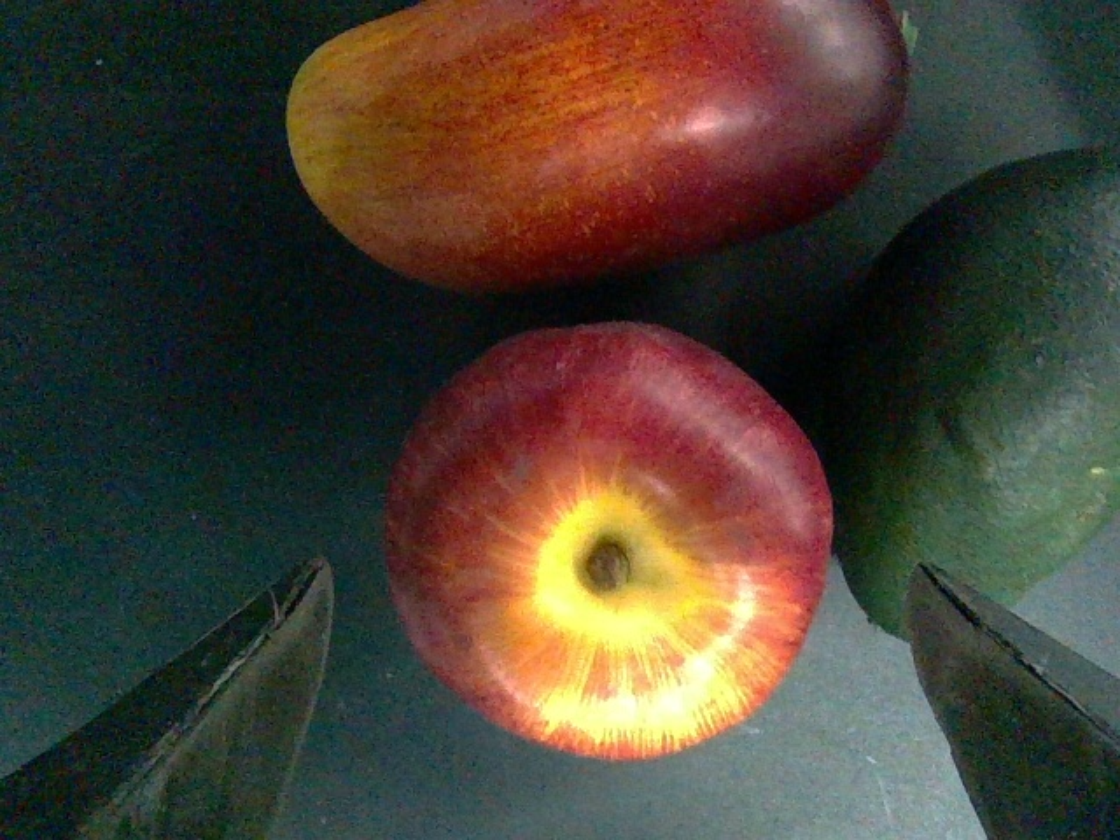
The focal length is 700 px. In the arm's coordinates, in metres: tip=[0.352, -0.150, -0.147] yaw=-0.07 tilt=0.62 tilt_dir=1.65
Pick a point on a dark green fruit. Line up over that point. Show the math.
Dark green fruit: pixel (991, 387)
Spot straight below the gripper: (615, 584)
Offset right in the image ≈ 0.060 m
Offset up in the image ≈ 0.031 m
Image right, in the arm's axes = (cos(yaw), sin(yaw)) = (cos(-0.07), sin(-0.07)) = (0.998, -0.070)
Image up, in the arm's axes = (-sin(yaw), cos(yaw)) = (0.070, 0.998)
Move = offset right × image right + offset up × image up = 0.060 × (0.998, -0.070) + 0.031 × (0.070, 0.998) = (0.062, 0.027) m
New position = tip + move = (0.352, -0.150) + (0.062, 0.027) = (0.414, -0.123) m
Distance to move = √(0.062² + 0.027²) = 0.068 m
Lined up to begin with (within 0.02 m)? 0.068 ≥ 0.02, so no
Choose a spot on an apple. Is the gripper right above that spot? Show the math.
Apple: pixel (609, 541)
Spot straight below the gripper: (615, 584)
Offset right in the image ≈ -0.001 m
Offset up in the image ≈ 0.006 m
Image right, in the arm's axes = (cos(yaw), sin(yaw)) = (cos(-0.07), sin(-0.07)) = (0.998, -0.070)
Image up, in the arm's axes = (-sin(yaw), cos(yaw)) = (0.070, 0.998)
Move = offset right × image right + offset up × image up = -0.001 × (0.998, -0.070) + 0.006 × (0.070, 0.998) = (-0.001, 0.006) m
New position = tip + move = (0.352, -0.150) + (-0.001, 0.006) = (0.351, -0.144) m
Distance to move = √((-0.001)² + 0.006²) = 0.006 m
Lined up (within 0.02 m)? 0.006 < 0.02, so yes
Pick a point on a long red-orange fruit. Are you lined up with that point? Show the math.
Long red-orange fruit: pixel (594, 133)
Spot straight below the gripper: (615, 584)
Offset right in the image ≈ -0.005 m
Offset up in the image ≈ 0.070 m
Image right, in the arm's axes = (cos(yaw), sin(yaw)) = (cos(-0.07), sin(-0.07)) = (0.998, -0.070)
Image up, in the arm's axes = (-sin(yaw), cos(yaw)) = (0.070, 0.998)
Move = offset right × image right + offset up × image up = -0.005 × (0.998, -0.070) + 0.070 × (0.070, 0.998) = (0.000, 0.070) m
New position = tip + move = (0.352, -0.150) + (0.000, 0.070) = (0.352, -0.080) m
Distance to move = √(0.000² + 0.070²) = 0.070 m
Lined up (within 0.02 m)? 0.070 ≥ 0.02, so no
